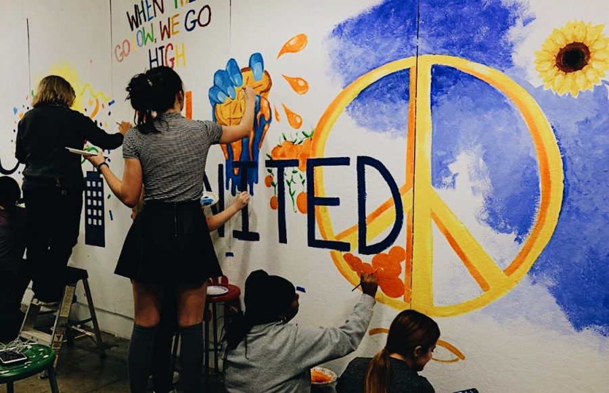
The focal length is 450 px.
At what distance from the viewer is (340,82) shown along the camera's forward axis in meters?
2.15

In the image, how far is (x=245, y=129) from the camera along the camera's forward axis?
218cm

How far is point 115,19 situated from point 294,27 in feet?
5.23

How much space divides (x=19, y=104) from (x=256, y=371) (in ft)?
11.5

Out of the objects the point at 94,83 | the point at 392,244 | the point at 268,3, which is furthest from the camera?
the point at 94,83

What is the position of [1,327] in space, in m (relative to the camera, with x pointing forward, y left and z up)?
(2.62, 1.77, -0.77)

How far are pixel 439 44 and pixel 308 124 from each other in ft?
2.36

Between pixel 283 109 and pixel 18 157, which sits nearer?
pixel 283 109

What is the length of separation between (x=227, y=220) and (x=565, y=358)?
5.08 ft

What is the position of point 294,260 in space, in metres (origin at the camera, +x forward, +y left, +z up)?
(2.37, 0.05, -0.33)

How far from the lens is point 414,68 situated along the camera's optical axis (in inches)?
76.2

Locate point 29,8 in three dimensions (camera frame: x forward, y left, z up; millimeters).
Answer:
(3754, 2293, 1568)

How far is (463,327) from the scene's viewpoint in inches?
73.6

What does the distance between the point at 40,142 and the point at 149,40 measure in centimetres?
94

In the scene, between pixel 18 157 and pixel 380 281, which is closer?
pixel 380 281

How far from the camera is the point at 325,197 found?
223cm

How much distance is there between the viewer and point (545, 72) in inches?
65.7

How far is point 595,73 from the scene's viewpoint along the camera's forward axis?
1.58 m

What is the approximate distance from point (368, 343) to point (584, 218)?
106 centimetres

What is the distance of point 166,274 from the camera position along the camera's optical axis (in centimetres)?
188

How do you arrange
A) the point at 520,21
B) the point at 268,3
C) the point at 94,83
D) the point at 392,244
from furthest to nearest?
the point at 94,83, the point at 268,3, the point at 392,244, the point at 520,21

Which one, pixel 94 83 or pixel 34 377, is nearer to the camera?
pixel 34 377

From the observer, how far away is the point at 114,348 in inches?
122
